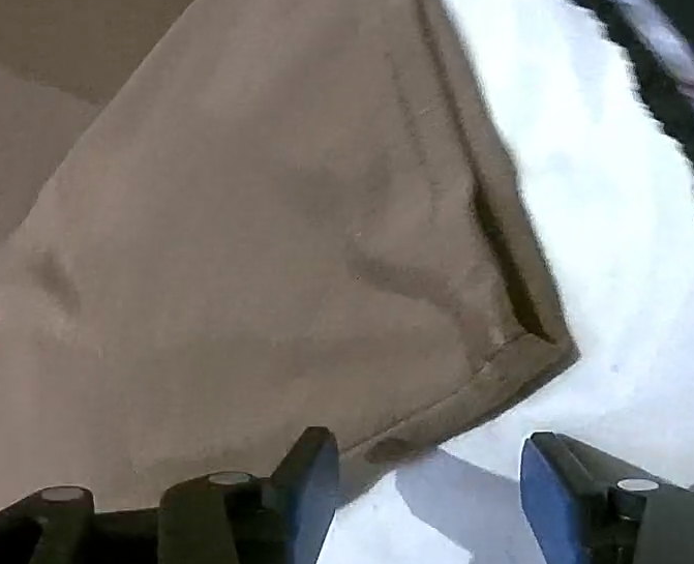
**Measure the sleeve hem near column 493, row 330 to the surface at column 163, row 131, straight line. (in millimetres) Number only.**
167

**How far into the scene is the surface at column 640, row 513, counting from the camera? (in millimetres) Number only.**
87

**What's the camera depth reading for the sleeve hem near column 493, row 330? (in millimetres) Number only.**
160

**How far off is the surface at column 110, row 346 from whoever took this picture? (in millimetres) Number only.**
264

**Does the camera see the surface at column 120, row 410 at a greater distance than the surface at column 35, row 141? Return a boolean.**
false

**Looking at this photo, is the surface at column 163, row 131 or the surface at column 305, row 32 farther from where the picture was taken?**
surface at column 163, row 131

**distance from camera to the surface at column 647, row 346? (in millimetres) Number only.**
137

